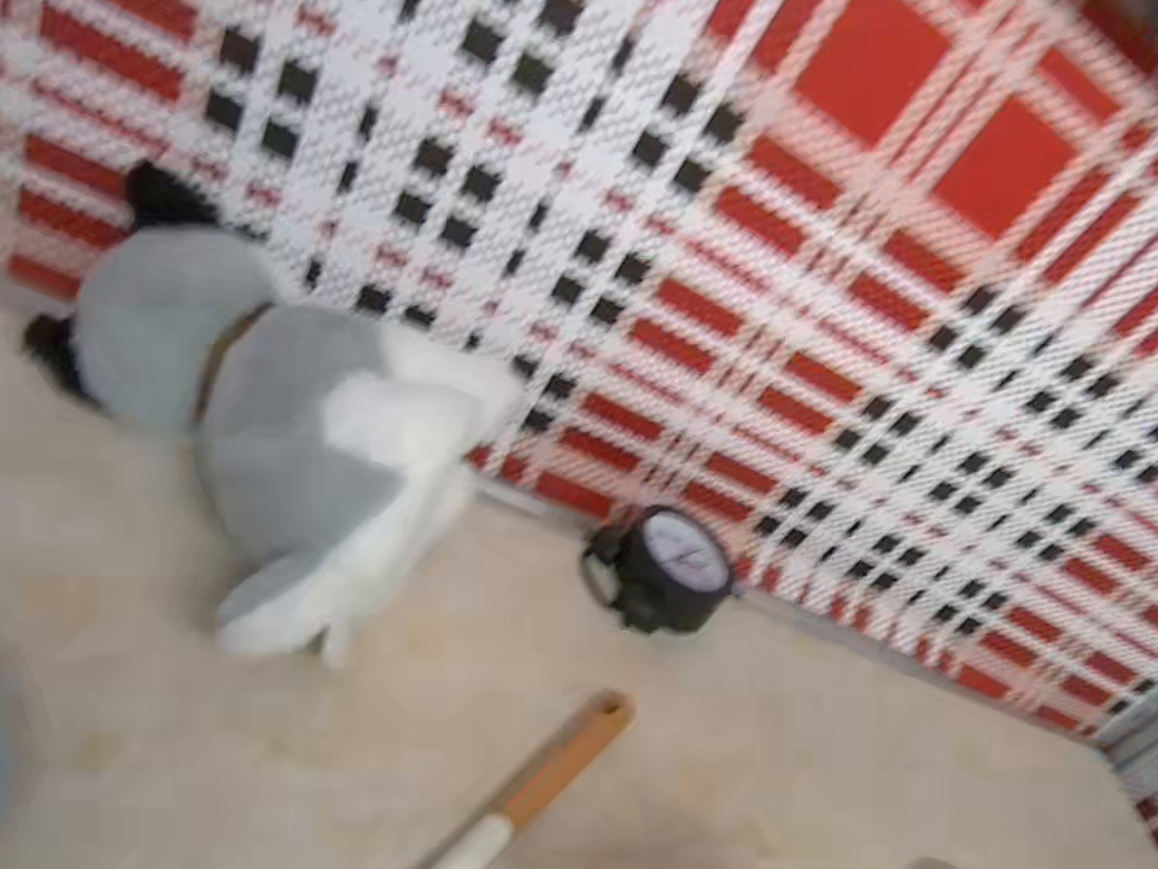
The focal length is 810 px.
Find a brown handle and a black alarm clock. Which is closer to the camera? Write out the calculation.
Brown handle: pixel (604, 716), depth ≈ 47.5 cm
Black alarm clock: pixel (660, 554), depth ≈ 58.4 cm
Depths: 47.5 < 58.4
Answer: brown handle
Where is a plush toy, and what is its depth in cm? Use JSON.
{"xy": [331, 414], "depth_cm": 37.2}
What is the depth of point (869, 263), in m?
0.552
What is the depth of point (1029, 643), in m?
0.814
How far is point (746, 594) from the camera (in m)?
0.679
